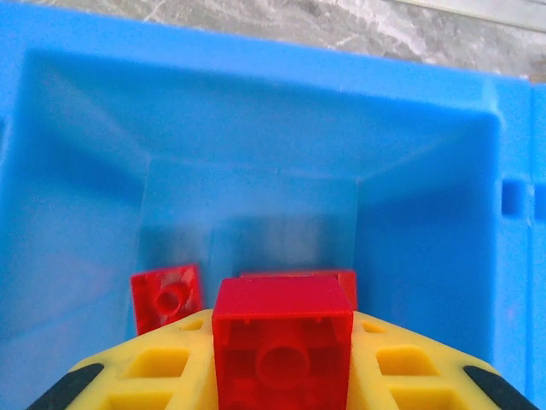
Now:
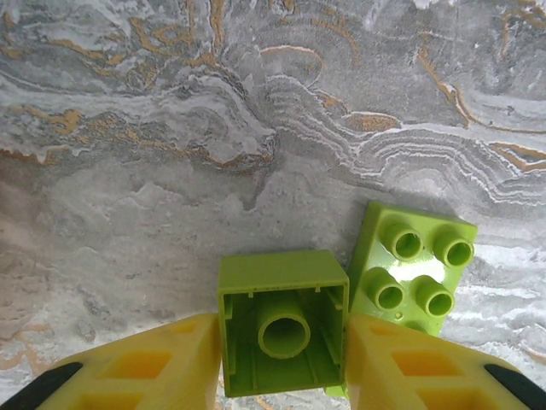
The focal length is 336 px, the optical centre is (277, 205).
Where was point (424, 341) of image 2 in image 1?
on the gripper
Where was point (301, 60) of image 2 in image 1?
out of view
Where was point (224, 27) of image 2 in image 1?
out of view
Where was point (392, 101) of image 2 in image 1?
out of view
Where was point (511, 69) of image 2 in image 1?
out of view
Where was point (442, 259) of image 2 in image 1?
out of view
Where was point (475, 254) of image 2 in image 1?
out of view
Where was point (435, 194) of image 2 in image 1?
out of view
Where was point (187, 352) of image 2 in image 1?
on the gripper
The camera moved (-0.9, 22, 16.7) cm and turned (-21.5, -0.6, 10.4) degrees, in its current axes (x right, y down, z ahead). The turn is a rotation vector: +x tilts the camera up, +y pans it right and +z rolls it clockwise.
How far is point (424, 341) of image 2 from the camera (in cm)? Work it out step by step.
In image 1: it moves with the camera, so can't triangulate
Depth by eye ≈ 7.1 cm
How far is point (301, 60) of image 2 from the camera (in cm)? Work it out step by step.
In image 1: out of view, so can't triangulate
Depth by eye ≈ 8.8 cm
